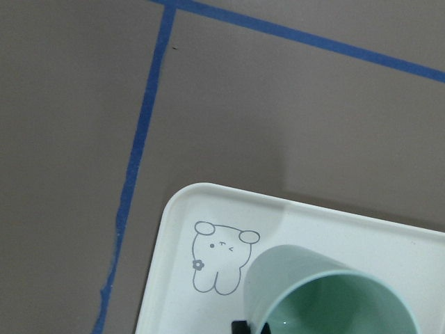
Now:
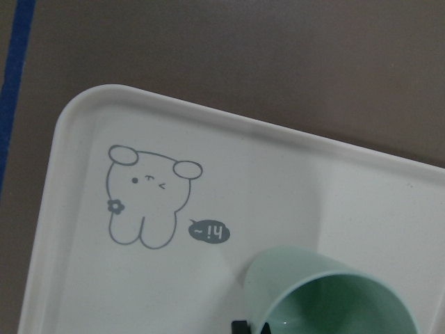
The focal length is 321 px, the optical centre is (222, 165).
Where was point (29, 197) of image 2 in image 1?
[138, 258]
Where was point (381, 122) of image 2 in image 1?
[389, 198]
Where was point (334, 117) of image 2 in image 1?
[354, 195]
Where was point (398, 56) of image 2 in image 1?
[400, 150]
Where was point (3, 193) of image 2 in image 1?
[121, 256]
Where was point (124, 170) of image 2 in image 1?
[204, 239]
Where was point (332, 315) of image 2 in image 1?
out of view
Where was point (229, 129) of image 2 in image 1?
[278, 207]
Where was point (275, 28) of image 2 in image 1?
[310, 135]
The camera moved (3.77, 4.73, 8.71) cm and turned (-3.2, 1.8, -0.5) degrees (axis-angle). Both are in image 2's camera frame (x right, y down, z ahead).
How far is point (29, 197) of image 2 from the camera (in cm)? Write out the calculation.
Same point in image 1: (138, 258)
Lens distortion: small
With the camera's turn undone = (138, 258) rotated by (3.2, -1.8, 0.5) degrees = (128, 239)
Disparity in x = 128 - 29 = 99 px
Pixels from centre = 128 - 222 = -94 px
Depth = (focal length * move right - pixels from centre * move ahead) / disparity = (321 * 3.77 - (-94) * 8.71) / 99 = (1210.17 - (-818.74)) / 99 = 2028.91 / 99 = 20.5 cm
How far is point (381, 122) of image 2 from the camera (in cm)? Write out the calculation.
Same point in image 1: (389, 198)
Lens distortion: small
With the camera's turn undone = (389, 198) rotated by (3.2, -1.8, 0.5) degrees = (376, 181)
Disparity in y = 181 - 122 = 59 px
Pixels from centre = 181 - 165 = 16 px
Depth = (focal length * move down - pixels from centre * move ahead) / disparity = (321 * 4.73 - 16 * 8.71) / 59 = (1518.33 - 139.36) / 59 = 1378.97 / 59 = 23.4 cm
